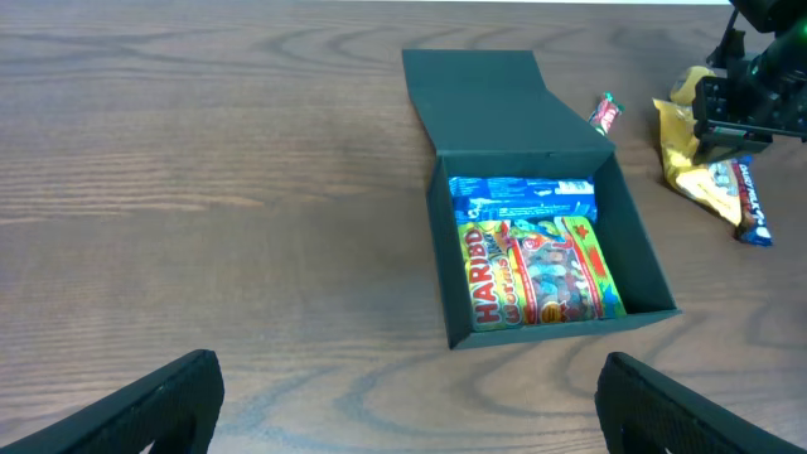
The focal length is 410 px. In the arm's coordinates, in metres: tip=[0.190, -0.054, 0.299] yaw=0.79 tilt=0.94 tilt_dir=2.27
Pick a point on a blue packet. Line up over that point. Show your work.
Blue packet: pixel (492, 199)
Spot straight below the gripper: (362, 419)
Offset right in the image ≈ 0.129 m
Offset up in the image ≈ 0.219 m
Image right, in the arm's axes = (cos(yaw), sin(yaw)) = (cos(0.79), sin(0.79)) = (0.704, 0.710)
Image up, in the arm's axes = (-sin(yaw), cos(yaw)) = (-0.710, 0.704)
Move = offset right × image right + offset up × image up = 0.129 × (0.704, 0.710) + 0.219 × (-0.710, 0.704) = (-0.065, 0.246) m
New position = tip + move = (0.190, -0.054) + (-0.065, 0.246) = (0.125, 0.192) m
Length of the move = √((-0.065)² + 0.246²) = 0.254 m
Already lined up (within 0.02 m)? 0.254 ≥ 0.02, so no
